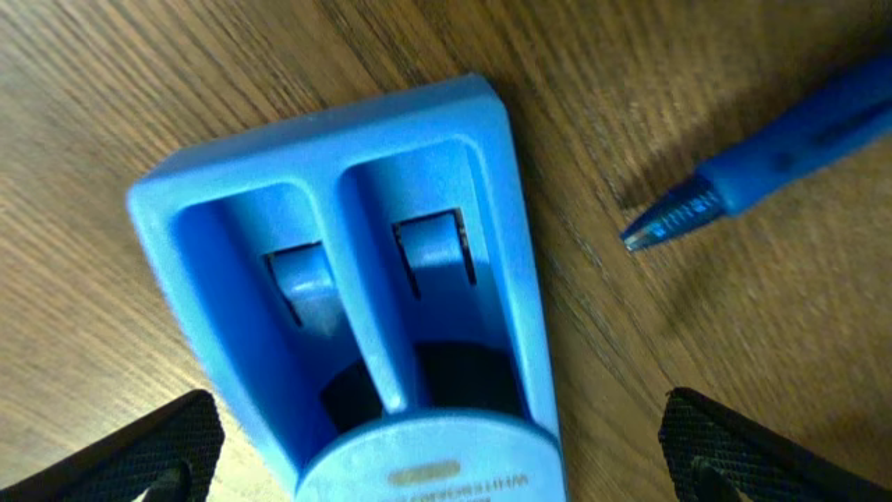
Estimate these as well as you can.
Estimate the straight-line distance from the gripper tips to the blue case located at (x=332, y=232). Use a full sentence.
The blue case located at (x=332, y=232) lies roughly 52 millimetres from the fingertips.
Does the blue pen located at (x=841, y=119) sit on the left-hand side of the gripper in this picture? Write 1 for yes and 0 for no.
0
